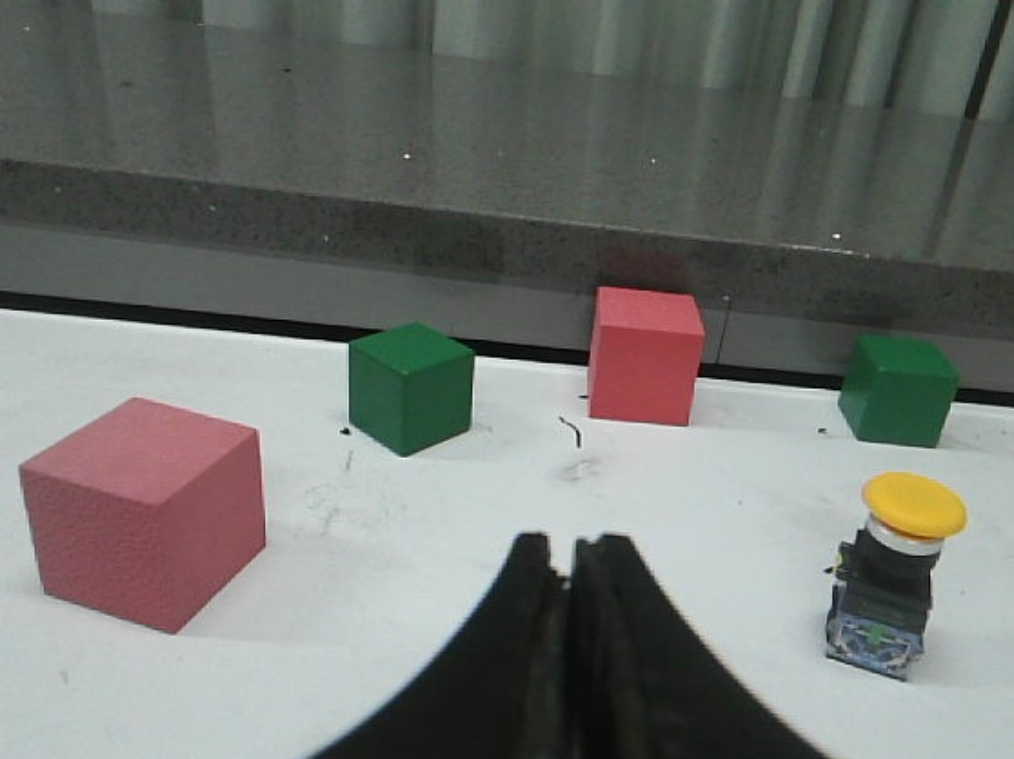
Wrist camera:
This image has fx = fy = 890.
Query: Quick one: tapping the pink cube at pixel [142, 500] to move it nearer the yellow cap at pixel [918, 507]. right or left side, as seen in the image?
Result: Left
Query: With the gripper at the image centre, which of its sides is more likely to bump the yellow cap at pixel [918, 507], right or left?
Result: Right
Query: Suppose the right side of the image were blacked out. Would the pink cube at pixel [142, 500] be hidden?
Result: No
Query: If only a small patch of counter is free, is the pink cube at pixel [142, 500] the better one to put there rather than the yellow cap at pixel [918, 507]?
Result: No
